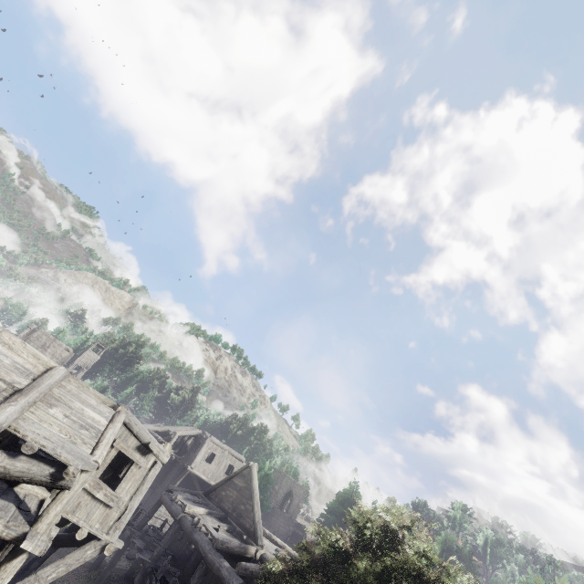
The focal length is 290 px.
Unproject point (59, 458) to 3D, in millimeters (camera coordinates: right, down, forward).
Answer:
(-5856, 4199, 7363)

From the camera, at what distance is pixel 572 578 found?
78688mm

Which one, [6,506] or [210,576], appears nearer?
[6,506]

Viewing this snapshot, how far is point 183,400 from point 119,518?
208 feet

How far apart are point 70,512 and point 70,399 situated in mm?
3493

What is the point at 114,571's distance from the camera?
19.6 metres

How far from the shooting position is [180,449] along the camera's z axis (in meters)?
30.6

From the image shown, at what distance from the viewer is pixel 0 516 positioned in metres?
6.75

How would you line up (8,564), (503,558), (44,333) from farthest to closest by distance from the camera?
1. (503,558)
2. (44,333)
3. (8,564)

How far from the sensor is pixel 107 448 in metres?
8.61

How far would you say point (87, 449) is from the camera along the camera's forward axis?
8148 millimetres

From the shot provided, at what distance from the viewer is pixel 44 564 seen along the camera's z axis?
17.3 meters

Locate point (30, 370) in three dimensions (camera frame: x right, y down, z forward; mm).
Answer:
(-8079, 2411, 9023)

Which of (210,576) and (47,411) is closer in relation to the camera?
(47,411)

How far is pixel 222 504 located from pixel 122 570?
30.2 feet

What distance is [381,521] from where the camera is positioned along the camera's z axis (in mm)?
10234

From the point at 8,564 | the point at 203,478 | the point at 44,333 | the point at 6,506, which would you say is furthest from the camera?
the point at 44,333

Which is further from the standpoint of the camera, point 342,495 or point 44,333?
point 342,495

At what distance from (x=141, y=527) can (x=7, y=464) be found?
15898 mm

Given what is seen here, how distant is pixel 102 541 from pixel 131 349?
3055 inches

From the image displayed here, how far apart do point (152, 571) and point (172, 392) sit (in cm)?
6009

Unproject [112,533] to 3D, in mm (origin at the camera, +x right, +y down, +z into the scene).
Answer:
(-5800, 7807, 9445)

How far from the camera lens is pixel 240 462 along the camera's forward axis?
2892 centimetres
